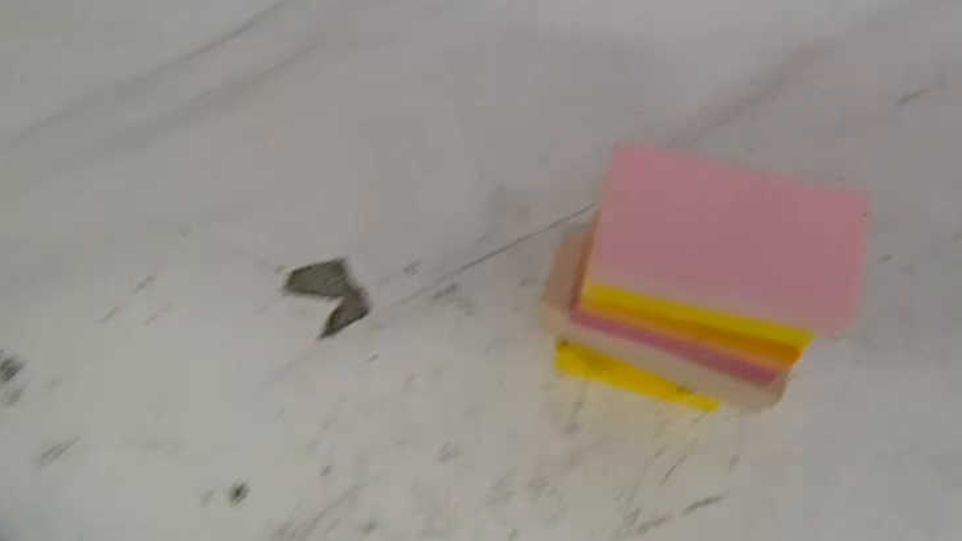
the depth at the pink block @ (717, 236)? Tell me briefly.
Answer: 0.204 metres or so.
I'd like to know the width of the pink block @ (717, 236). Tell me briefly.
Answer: I'd put it at 0.033 metres.
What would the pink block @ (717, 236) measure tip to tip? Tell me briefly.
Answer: Approximately 0.060 metres.
